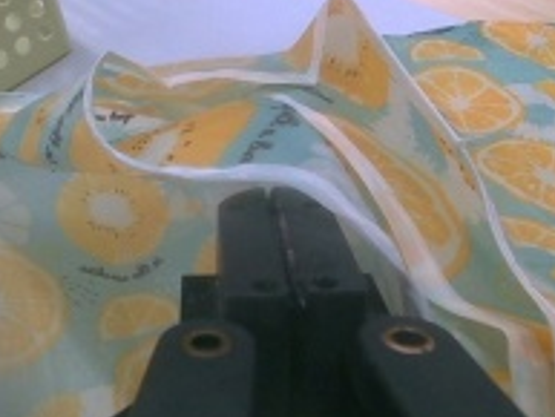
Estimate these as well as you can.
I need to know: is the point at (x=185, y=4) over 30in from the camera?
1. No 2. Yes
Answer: 1. No
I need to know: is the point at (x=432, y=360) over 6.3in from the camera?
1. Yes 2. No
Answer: 2. No
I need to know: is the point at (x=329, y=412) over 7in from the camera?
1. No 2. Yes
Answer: 1. No
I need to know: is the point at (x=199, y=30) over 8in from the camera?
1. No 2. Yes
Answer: 2. Yes
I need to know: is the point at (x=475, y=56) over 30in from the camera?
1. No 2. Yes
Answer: 1. No
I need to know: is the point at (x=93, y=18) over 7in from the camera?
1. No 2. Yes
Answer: 2. Yes
